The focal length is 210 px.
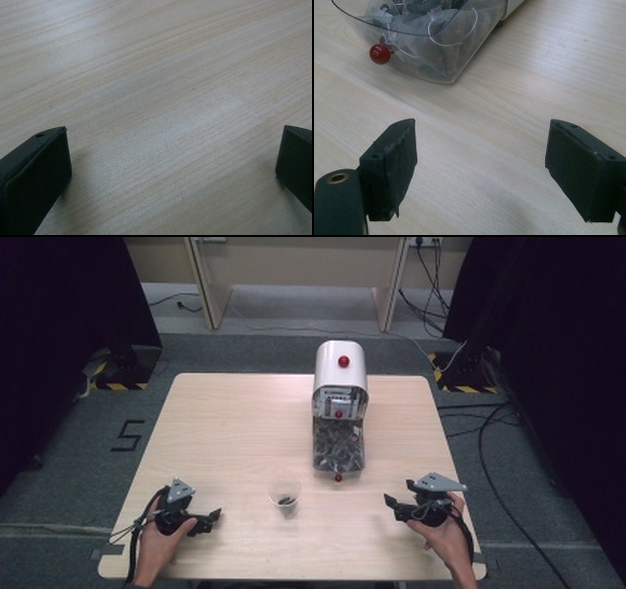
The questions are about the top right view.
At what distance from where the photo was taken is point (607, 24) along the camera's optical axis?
26.0cm

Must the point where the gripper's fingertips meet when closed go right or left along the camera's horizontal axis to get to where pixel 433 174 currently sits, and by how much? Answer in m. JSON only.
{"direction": "left", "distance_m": 0.031}

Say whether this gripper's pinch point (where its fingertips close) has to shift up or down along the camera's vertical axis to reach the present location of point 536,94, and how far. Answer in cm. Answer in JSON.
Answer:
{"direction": "up", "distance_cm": 2.7}

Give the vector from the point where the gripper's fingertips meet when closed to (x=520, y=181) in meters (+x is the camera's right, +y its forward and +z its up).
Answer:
(0.030, 0.035, -0.038)

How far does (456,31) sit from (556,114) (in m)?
0.106

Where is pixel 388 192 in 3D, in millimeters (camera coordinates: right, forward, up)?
(-26, 67, -24)

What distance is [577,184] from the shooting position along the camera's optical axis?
78 mm

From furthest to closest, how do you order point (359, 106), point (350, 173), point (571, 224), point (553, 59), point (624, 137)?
point (553, 59) → point (359, 106) → point (624, 137) → point (571, 224) → point (350, 173)

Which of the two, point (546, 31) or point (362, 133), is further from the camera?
point (546, 31)

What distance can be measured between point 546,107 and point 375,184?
6.17 inches

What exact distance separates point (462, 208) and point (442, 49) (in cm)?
11.4

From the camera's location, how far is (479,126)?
17.5 cm

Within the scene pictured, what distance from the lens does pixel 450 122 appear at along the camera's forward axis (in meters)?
0.177

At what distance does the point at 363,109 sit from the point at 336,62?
0.083 meters

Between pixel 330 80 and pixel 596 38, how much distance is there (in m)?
0.291

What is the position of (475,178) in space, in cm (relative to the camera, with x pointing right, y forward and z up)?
(0.4, 14.9, -4.3)

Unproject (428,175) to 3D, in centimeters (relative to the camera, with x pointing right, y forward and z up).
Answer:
(-3.0, 15.1, -4.2)

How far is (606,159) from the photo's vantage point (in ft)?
0.223

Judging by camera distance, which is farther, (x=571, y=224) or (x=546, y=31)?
(x=546, y=31)

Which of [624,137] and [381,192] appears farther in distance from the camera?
[624,137]

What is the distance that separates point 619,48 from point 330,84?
30.5 cm

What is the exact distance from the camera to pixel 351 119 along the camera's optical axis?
0.592ft

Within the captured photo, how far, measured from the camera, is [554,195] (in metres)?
0.143

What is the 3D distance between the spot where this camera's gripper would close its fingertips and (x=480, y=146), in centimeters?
5.4

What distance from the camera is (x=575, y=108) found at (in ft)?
0.608

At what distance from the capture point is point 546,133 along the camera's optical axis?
171 mm

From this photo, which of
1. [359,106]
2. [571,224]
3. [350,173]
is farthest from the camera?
[359,106]
